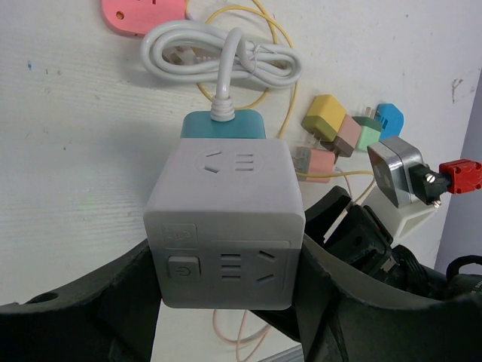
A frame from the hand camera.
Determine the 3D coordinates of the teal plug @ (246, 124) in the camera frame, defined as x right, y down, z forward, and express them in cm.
(0.0, -3.6, 18.0)
